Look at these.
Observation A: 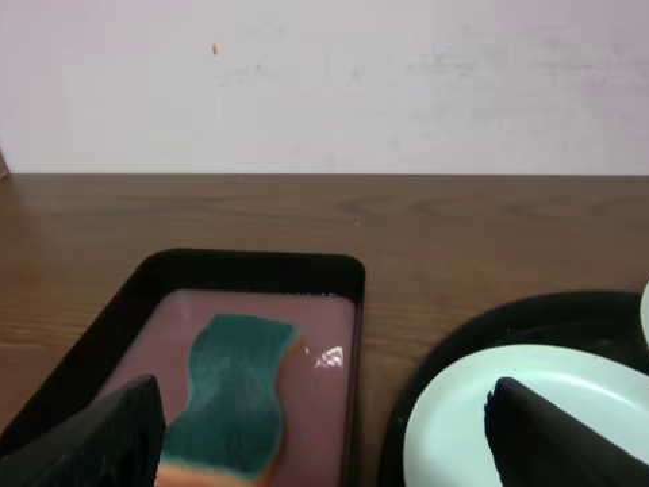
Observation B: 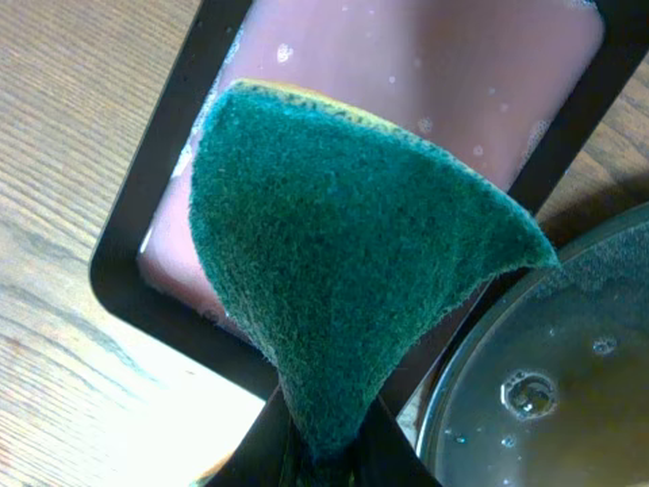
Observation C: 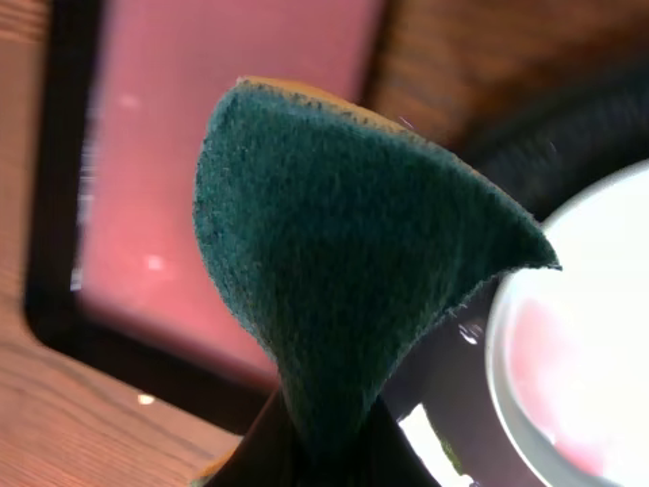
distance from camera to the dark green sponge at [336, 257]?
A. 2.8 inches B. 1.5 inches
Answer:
A.
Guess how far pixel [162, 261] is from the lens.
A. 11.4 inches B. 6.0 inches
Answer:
A.
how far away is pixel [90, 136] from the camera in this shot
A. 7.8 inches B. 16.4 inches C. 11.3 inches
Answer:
C.
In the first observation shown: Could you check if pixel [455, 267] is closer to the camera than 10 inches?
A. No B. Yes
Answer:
A.
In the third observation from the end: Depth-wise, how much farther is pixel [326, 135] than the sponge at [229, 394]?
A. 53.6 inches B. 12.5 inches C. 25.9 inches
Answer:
B.
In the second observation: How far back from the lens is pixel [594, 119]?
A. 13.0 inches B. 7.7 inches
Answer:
B.
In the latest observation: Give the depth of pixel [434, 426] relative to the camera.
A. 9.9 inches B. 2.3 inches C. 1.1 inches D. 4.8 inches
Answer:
A.
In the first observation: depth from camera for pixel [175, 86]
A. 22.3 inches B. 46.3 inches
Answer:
A.
